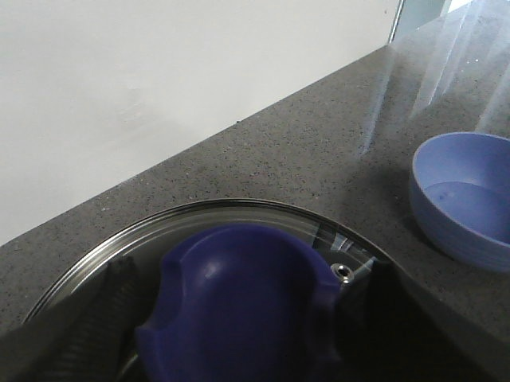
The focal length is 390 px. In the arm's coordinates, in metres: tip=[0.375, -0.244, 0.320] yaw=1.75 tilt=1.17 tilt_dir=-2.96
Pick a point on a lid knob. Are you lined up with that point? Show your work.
Lid knob: pixel (240, 305)
Where the gripper would land if lowered straight down: (253, 290)
Error right in the picture ≈ -0.004 m
Error up in the picture ≈ -0.004 m
Picture right, in the arm's axes = (cos(yaw), sin(yaw)) = (cos(1.75), sin(1.75)) = (-0.178, 0.984)
Picture up, in the arm's axes = (-sin(yaw), cos(yaw)) = (-0.984, -0.178)
Move = error right · picture right + error up · picture up = -0.004 · (-0.178, 0.984) + (-0.004) · (-0.984, -0.178) = (0.005, -0.003) m
Target = tip + move = (0.375, -0.244) + (0.005, -0.003) = (0.380, -0.247) m
Distance to move = √(0.005² + (-0.003)²) = 0.006 m
Lined up (within 0.02 m)? 0.006 < 0.02, so yes
